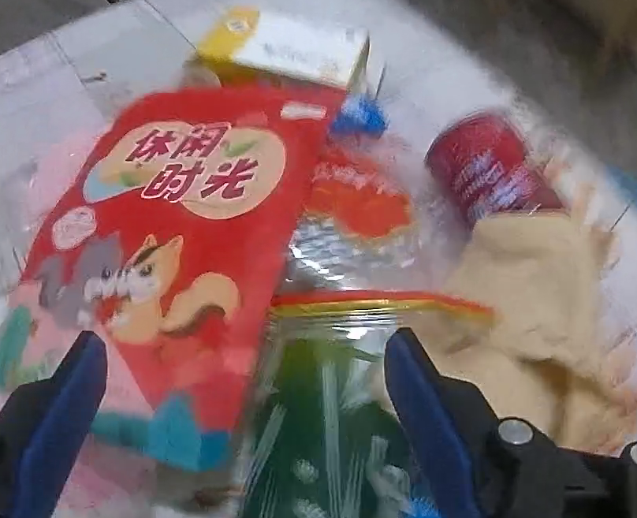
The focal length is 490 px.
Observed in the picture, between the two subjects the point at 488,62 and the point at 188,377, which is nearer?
the point at 188,377

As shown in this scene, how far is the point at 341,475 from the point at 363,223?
0.334 feet

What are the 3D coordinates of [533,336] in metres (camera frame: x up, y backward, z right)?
(-0.035, -0.200, 0.096)

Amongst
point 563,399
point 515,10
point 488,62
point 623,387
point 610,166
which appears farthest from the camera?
point 515,10

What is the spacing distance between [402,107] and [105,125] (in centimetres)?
22.5

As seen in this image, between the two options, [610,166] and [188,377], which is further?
[610,166]

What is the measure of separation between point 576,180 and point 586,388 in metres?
0.197

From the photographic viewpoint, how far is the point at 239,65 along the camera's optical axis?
1.071 ft

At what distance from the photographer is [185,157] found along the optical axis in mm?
219

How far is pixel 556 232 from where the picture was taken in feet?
0.710

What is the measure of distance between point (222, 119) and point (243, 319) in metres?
0.114

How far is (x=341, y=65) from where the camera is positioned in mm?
329

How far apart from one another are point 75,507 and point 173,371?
4.55 inches

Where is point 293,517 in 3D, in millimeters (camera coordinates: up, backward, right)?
(-76, -128, -5)

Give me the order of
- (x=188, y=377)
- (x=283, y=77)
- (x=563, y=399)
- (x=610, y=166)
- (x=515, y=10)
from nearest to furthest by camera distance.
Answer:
(x=188, y=377), (x=563, y=399), (x=283, y=77), (x=610, y=166), (x=515, y=10)

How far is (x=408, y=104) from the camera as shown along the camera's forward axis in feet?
1.169

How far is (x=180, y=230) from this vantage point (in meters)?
0.191

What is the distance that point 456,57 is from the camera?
0.395 m

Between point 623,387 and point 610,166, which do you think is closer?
point 623,387

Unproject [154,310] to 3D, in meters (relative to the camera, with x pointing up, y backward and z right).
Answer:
(-0.020, -0.172, -0.060)

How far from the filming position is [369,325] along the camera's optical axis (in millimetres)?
177

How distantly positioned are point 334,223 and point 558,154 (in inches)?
9.65

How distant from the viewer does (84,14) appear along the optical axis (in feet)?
3.429
